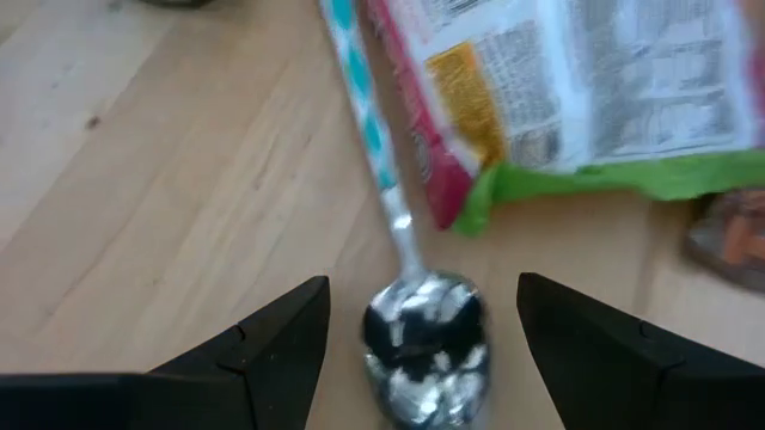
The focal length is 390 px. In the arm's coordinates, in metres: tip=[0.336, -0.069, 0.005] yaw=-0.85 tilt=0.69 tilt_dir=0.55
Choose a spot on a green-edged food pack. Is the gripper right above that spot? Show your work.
Green-edged food pack: pixel (577, 96)
Where the gripper would land: (420, 286)
Gap right in the image: about 0.039 m
Gap up in the image: about 0.048 m
Image right, in the arm's axes = (cos(yaw), sin(yaw)) = (cos(-0.85), sin(-0.85)) = (0.660, -0.751)
Image up, in the arm's axes = (-sin(yaw), cos(yaw)) = (0.751, 0.660)
Move = gap right * image right + gap up * image up = 0.039 * (0.660, -0.751) + 0.048 * (0.751, 0.660) = (0.062, 0.002) m
Goal = tip + move = (0.336, -0.069) + (0.062, 0.002) = (0.398, -0.067) m
Distance to move = sqrt(0.062^2 + 0.002^2) = 0.062 m
Lined up (within 0.02 m)? 0.062 >= 0.02, so no
